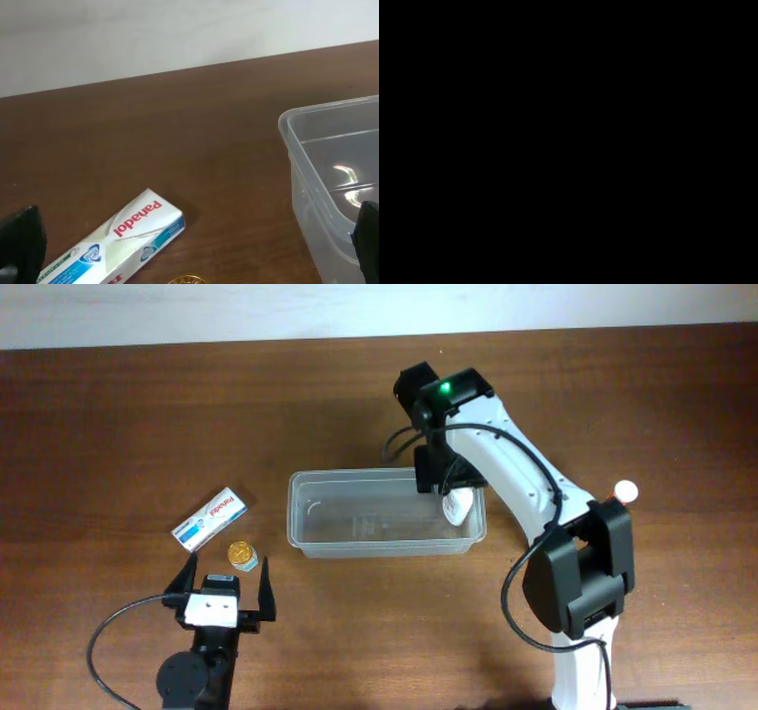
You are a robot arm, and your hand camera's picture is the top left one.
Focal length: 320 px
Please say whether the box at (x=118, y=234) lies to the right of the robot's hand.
no
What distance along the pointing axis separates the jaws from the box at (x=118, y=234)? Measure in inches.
Roughly 4.7in ahead of the tips.
